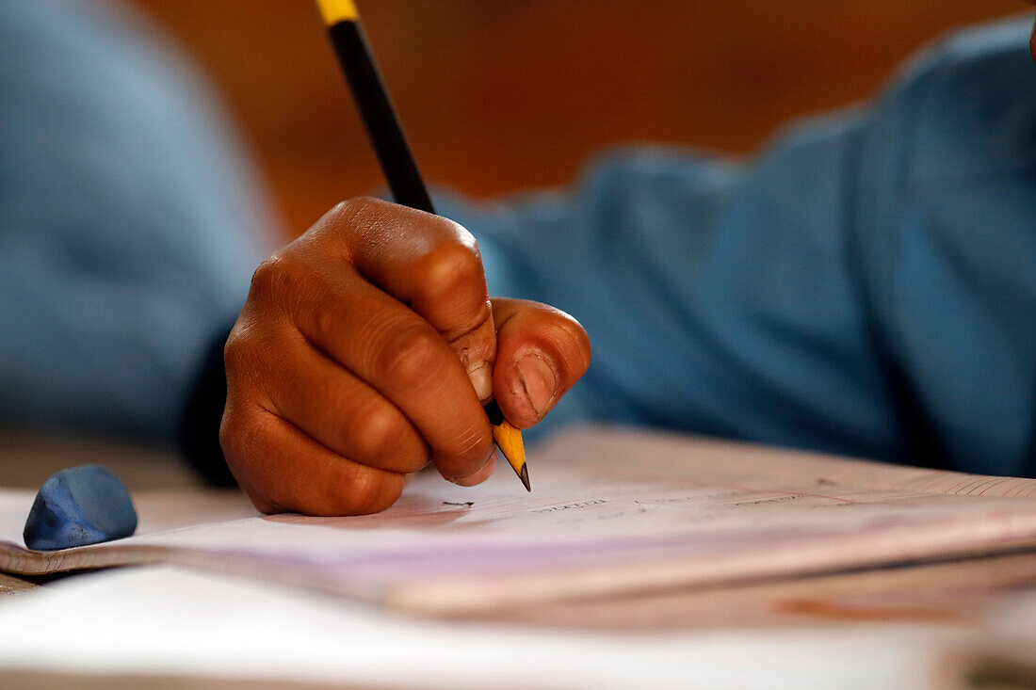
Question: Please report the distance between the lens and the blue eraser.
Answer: 9.9 in

